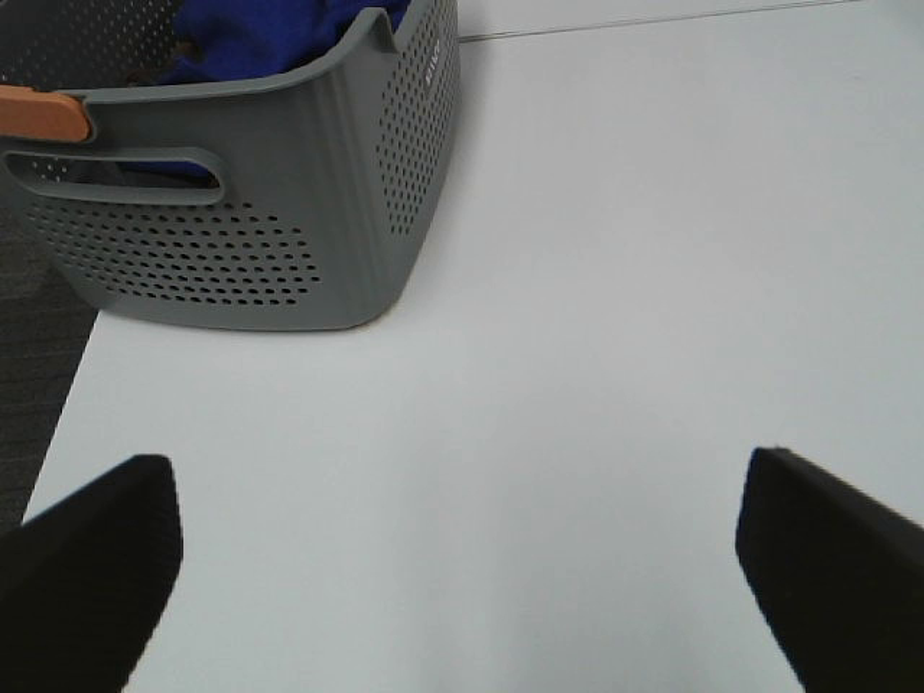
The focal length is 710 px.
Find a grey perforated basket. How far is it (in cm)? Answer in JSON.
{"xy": [288, 218], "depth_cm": 38.2}
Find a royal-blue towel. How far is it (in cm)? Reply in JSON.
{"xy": [266, 32], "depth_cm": 51.3}
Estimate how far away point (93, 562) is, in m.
0.09
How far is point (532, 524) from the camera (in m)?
0.37
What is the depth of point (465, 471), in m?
0.40
